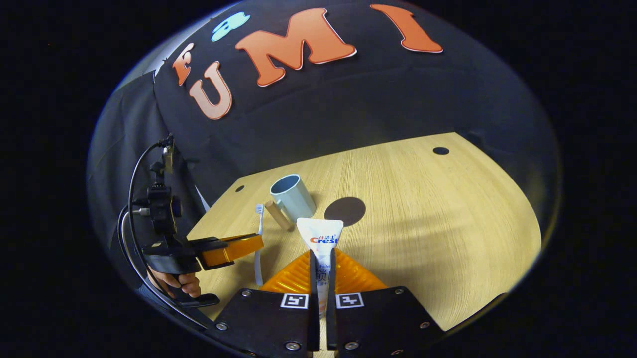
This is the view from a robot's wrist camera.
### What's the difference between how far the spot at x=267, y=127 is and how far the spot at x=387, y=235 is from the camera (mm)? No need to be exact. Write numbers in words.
three hundred thirty-six millimetres

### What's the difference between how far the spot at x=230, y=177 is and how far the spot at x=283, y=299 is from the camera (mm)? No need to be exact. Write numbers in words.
seven hundred seventy-one millimetres

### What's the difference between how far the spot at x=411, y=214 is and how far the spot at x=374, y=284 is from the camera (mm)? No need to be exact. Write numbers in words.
one hundred eighty-two millimetres

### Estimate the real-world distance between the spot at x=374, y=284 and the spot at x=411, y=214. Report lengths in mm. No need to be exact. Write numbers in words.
two hundred thirty millimetres

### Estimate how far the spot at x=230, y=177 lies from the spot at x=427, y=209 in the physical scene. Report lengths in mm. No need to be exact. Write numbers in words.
nine hundred forty-nine millimetres

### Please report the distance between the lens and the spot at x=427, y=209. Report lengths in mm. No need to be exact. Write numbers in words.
two hundred fifty-four millimetres

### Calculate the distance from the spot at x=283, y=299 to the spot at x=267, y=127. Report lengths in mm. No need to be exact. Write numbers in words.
six hundred forty-eight millimetres

